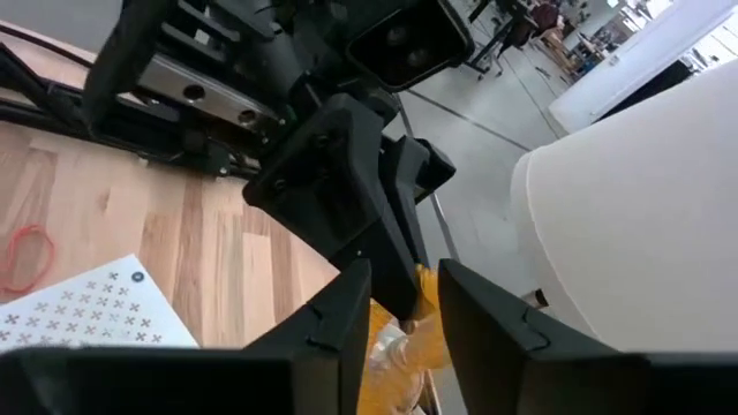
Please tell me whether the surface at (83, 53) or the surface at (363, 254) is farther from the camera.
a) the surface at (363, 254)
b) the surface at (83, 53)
b) the surface at (83, 53)
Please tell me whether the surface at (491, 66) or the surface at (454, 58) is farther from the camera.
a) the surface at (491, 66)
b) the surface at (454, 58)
a) the surface at (491, 66)
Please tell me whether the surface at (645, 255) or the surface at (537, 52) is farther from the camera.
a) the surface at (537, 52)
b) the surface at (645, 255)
a) the surface at (537, 52)
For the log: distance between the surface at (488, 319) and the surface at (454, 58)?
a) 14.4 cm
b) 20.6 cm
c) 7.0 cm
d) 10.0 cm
a) 14.4 cm
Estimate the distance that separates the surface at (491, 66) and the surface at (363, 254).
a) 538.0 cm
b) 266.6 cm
a) 538.0 cm
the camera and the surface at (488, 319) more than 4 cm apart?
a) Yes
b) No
a) Yes
